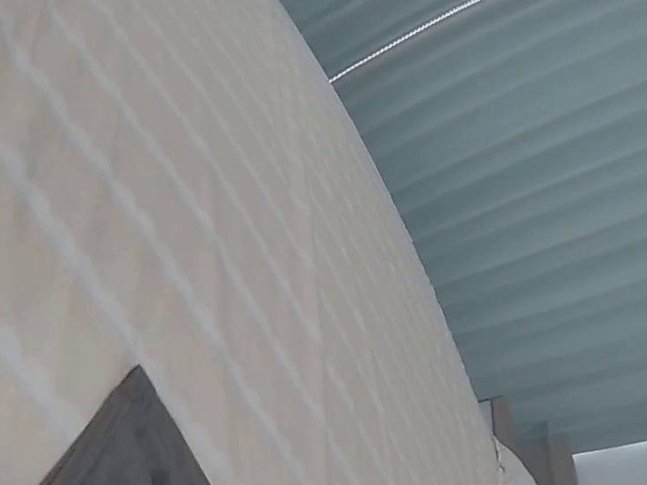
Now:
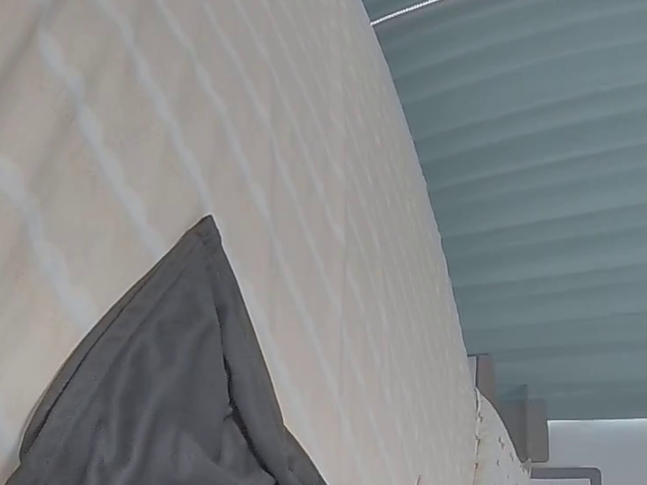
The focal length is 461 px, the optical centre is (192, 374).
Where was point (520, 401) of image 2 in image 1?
[541, 439]
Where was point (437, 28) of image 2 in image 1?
[401, 74]
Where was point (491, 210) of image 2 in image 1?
[483, 251]
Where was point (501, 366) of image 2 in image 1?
[517, 407]
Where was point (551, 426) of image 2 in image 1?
[577, 461]
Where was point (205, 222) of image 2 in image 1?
[133, 375]
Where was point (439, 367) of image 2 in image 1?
[450, 432]
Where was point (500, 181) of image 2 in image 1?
[488, 220]
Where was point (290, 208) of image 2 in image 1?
[249, 320]
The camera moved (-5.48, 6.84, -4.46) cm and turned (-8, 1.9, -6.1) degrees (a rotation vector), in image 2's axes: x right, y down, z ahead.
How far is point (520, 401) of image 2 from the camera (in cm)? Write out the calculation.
Match in image 1: (541, 439)
Lens distortion: too large to triangulate
Depth by eye ≈ 177.4 cm
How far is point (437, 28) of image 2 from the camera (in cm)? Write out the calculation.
Match in image 1: (401, 74)
Lens distortion: too large to triangulate
Depth by eye ≈ 108.5 cm
